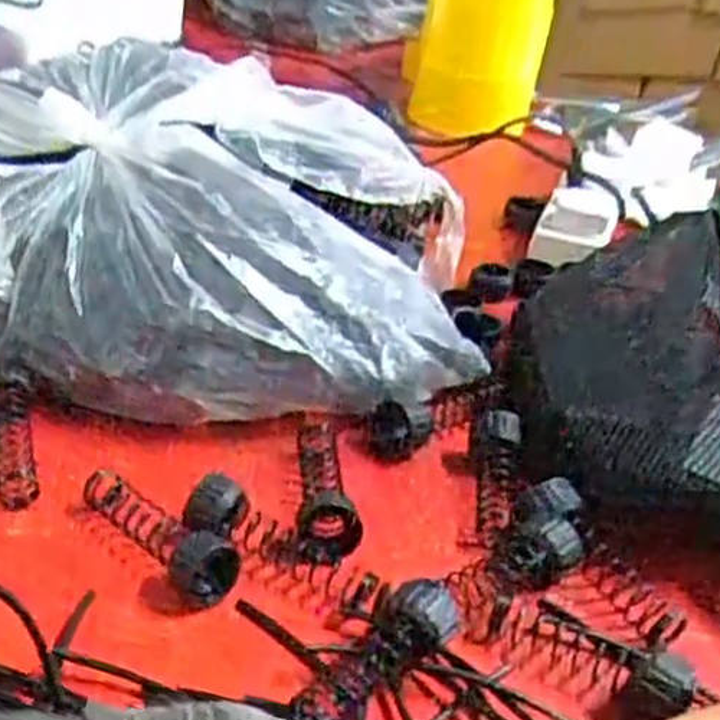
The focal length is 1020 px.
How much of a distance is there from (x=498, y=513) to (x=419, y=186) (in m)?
0.313

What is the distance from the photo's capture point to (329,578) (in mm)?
493

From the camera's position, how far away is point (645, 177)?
0.968m

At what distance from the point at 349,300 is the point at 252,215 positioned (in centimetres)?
7.2

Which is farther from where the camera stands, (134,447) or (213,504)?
(134,447)

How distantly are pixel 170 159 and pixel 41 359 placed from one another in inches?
5.53

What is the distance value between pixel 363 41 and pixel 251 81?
1.803ft

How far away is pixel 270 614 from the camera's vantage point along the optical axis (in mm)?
471

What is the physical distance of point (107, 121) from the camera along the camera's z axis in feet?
2.129

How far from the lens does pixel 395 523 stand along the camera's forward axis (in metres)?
0.534

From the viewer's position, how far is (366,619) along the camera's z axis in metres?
0.462

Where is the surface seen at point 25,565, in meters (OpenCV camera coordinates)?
(-0.160, 0.097, 0.469)

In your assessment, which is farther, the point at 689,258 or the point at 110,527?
the point at 689,258

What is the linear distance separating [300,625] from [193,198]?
0.247 metres

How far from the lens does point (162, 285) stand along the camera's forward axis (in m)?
0.555

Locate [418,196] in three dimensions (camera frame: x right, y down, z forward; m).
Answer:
(0.039, -0.115, 0.780)

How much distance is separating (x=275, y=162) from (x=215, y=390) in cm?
20.5

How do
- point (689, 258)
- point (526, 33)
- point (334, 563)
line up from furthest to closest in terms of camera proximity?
point (526, 33) > point (689, 258) > point (334, 563)

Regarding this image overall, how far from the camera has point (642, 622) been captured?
0.502 m

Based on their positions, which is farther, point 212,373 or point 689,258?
point 689,258

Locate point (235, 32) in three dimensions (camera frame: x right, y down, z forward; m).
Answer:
(-0.147, -0.370, 1.232)

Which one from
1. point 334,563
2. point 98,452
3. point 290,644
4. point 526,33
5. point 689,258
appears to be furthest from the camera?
point 526,33

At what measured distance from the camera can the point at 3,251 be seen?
1.858ft
